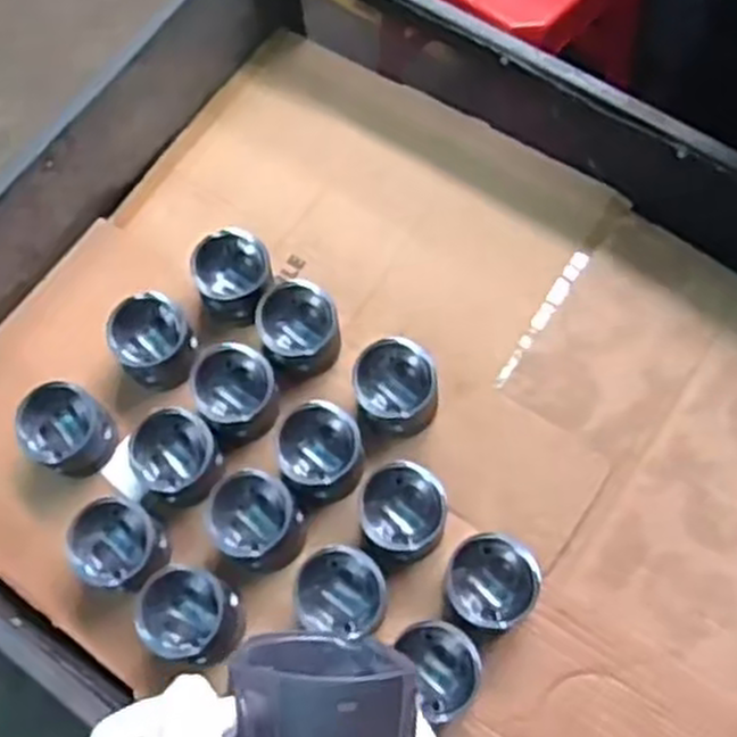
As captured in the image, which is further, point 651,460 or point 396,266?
point 396,266

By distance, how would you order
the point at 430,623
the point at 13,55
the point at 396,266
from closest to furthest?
the point at 430,623, the point at 396,266, the point at 13,55

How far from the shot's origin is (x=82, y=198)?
3.346 ft

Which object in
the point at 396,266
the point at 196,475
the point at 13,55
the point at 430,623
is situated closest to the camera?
the point at 430,623

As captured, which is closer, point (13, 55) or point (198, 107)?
point (198, 107)

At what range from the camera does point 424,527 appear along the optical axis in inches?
34.27

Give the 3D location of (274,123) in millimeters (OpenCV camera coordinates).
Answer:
(-115, -301, 1103)

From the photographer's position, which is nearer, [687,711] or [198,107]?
[687,711]

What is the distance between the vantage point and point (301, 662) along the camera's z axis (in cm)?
42.8

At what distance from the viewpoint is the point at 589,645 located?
878 mm

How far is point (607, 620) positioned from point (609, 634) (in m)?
0.013

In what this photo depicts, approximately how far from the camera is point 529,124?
1.501 m

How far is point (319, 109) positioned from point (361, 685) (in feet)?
2.850

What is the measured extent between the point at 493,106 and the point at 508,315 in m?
0.575

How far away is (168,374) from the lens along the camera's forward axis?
38.01 inches

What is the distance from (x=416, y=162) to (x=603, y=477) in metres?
0.437

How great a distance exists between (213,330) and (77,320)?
6.37 inches

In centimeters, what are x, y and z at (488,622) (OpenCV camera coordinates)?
(10.8, 22.9, 81.5)

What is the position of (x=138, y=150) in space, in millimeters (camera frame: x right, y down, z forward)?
(-270, -255, 1049)

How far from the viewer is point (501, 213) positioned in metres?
1.070

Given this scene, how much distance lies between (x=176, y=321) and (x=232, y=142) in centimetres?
27.6

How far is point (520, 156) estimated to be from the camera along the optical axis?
3.554ft

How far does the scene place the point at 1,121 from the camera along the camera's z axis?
182.2 cm
